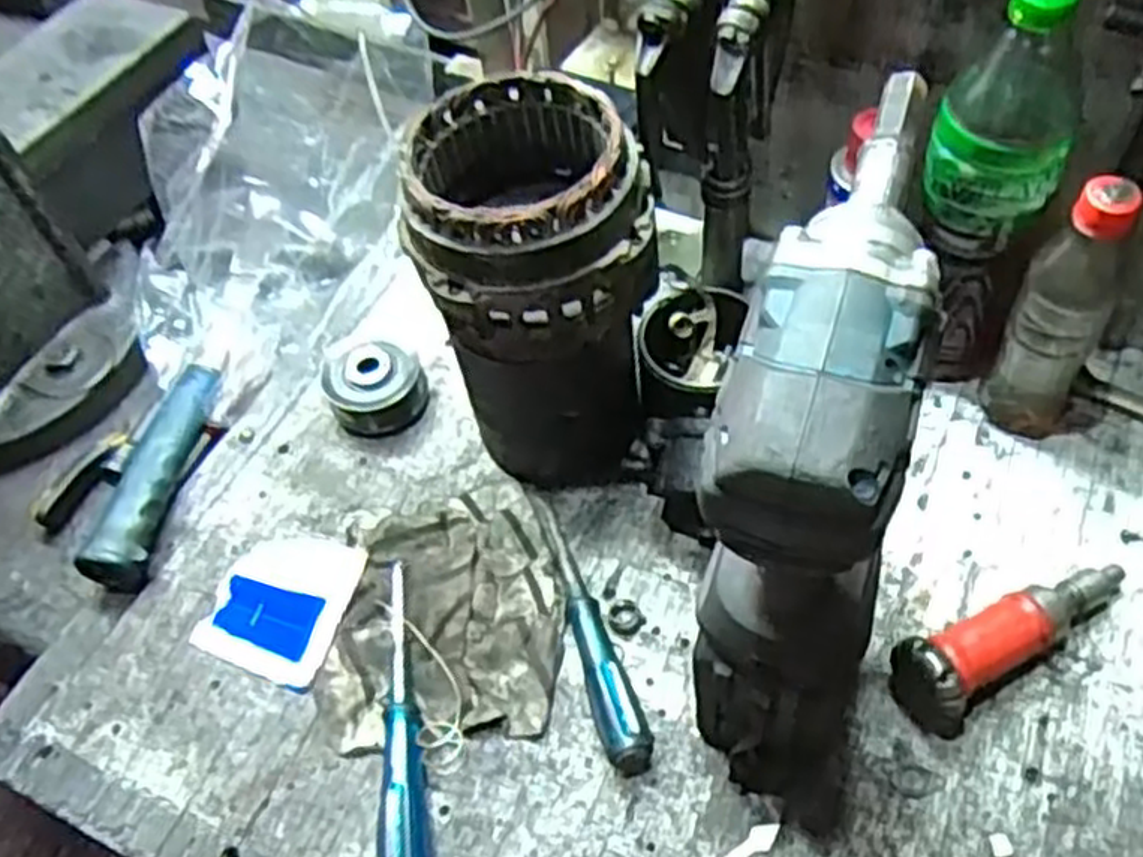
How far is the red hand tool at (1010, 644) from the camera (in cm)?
57.1
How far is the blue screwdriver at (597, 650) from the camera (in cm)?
59.5
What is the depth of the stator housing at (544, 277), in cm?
59.5
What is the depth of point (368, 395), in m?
0.668
